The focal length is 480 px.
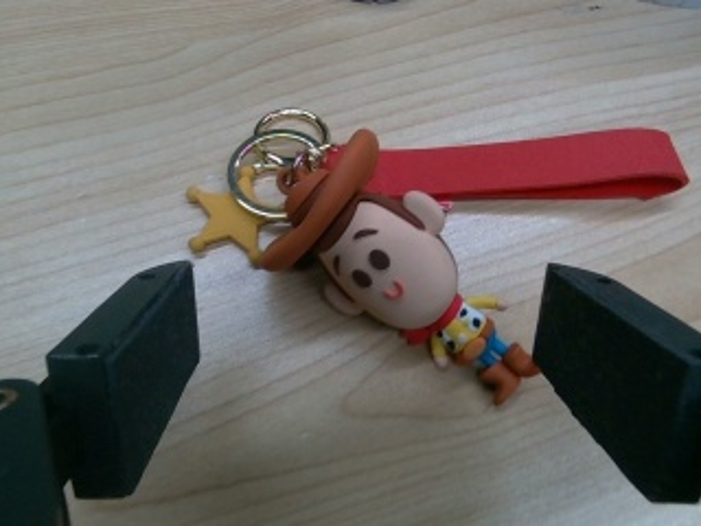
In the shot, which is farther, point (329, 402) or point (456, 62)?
point (456, 62)

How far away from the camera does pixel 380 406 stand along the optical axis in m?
0.116

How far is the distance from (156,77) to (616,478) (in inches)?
6.79

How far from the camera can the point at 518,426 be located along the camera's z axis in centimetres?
11.8

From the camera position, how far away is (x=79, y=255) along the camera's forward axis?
12.4cm

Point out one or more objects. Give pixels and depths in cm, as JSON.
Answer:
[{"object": "cowboy keychain", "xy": [395, 268], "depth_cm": 11.0}]

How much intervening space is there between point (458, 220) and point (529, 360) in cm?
4.5

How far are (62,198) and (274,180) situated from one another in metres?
0.061

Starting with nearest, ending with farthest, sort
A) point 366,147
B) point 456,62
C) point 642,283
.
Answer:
point 366,147
point 642,283
point 456,62

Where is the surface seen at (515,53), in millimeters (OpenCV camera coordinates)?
(59, -75, 174)

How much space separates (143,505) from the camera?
10.2cm

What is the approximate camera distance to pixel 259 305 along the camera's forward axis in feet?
0.404

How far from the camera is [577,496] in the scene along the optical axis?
11.2 cm

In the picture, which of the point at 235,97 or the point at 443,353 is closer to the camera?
the point at 443,353

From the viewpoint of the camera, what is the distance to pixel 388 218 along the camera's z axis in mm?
113

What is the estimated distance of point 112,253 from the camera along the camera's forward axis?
0.125m

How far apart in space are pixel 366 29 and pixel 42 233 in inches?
4.98

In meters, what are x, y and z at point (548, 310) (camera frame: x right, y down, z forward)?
(0.037, 0.009, 0.092)
